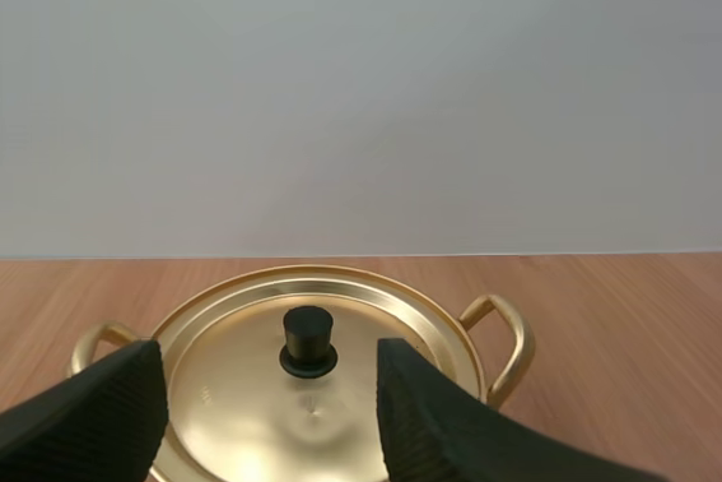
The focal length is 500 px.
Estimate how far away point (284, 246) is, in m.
0.45
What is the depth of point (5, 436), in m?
0.07
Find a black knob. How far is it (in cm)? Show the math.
Pixel: (307, 356)
Edge pixels: (308, 306), (308, 378)
Apparent size = 378 − 306 = 72 px
Physical size ≈ 3.3 cm
Distance = focal length × physical size / apparent size = 500 × 3.3 / 72 = 22.9 cm
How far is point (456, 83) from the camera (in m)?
0.38
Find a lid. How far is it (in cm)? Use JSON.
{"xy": [270, 445], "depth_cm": 20.1}
